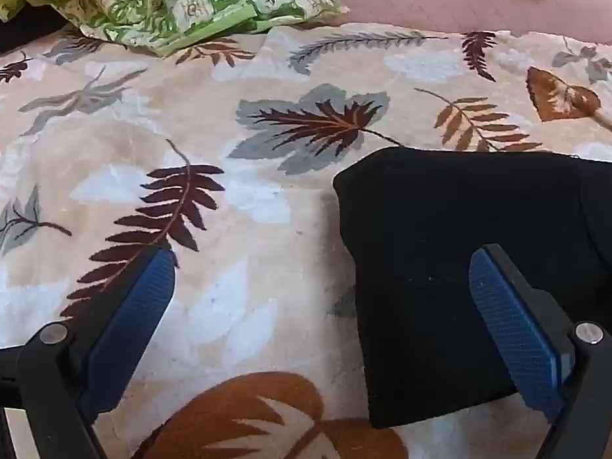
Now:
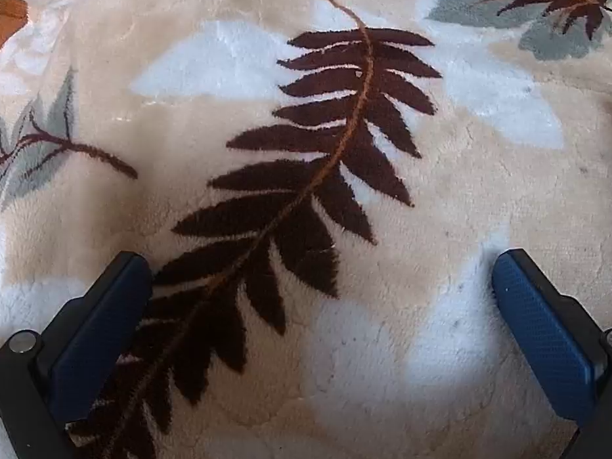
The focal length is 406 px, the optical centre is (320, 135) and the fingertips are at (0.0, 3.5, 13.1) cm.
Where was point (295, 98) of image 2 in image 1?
[148, 203]
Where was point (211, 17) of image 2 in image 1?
[107, 162]
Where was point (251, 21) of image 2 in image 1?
[128, 164]
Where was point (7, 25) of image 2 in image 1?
out of view
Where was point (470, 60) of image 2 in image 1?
[244, 179]
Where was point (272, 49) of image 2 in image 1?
[138, 178]
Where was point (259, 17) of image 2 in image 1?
[132, 161]
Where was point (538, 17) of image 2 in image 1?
[302, 147]
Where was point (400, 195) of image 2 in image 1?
[193, 247]
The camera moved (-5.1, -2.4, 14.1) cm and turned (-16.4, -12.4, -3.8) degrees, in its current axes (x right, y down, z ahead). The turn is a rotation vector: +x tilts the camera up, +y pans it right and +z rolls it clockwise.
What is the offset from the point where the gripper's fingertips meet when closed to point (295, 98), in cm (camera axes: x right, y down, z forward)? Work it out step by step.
In image 1: (148, 203)
Lens distortion: too large to triangulate
Depth by eye ≈ 14.0 cm
Right of the camera = (x - centre x) × depth / focal length = (295 - 320) × 14.0 / 406 = -0.9 cm
Down from the camera = (y - centre y) × depth / focal length = (98 - 135) × 14.0 / 406 = -1.3 cm
Offset = (right, down, depth) - fingertips = (-0.9, -1.3, 14.0) - (0.0, 3.5, 13.1) = (-0.9, -4.8, 0.9) cm
Between the fingers? no
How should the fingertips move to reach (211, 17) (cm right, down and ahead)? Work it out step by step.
In image 1: (107, 162)
Lens distortion: too large to triangulate
Depth by eye ≈ 13.6 cm
Right of the camera ≈ -3.9 cm
Down from the camera ≈ -4.2 cm
Offset = (right, down, depth) - fingertips = (-3.9, -4.2, 13.6) - (0.0, 3.5, 13.1) = (-3.9, -7.7, 0.5) cm
Between the fingers? no
